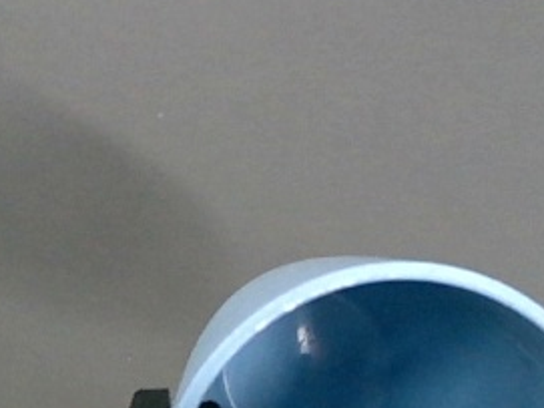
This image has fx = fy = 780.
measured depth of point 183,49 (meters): 0.310
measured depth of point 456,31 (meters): 0.303
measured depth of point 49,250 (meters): 0.330
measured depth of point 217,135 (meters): 0.316
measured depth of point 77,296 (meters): 0.333
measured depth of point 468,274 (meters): 0.146
